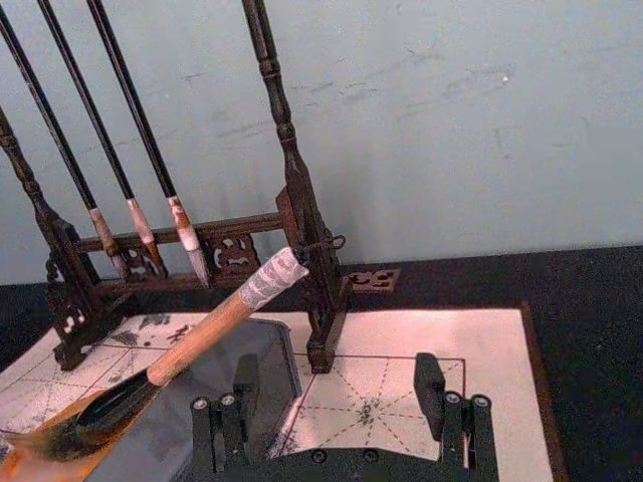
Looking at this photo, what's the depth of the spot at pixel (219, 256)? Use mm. 325mm
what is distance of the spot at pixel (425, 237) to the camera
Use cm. 38.5cm
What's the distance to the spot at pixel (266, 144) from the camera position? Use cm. 39.4cm
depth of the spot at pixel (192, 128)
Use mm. 411mm
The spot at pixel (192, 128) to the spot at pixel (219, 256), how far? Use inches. 6.5in
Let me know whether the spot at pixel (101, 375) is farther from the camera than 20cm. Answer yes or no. Yes
